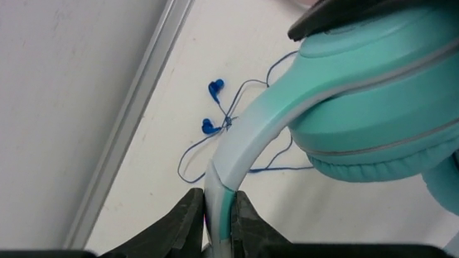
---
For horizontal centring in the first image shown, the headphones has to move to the left.
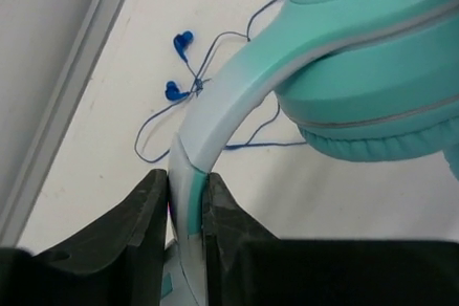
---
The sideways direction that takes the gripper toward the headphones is right.
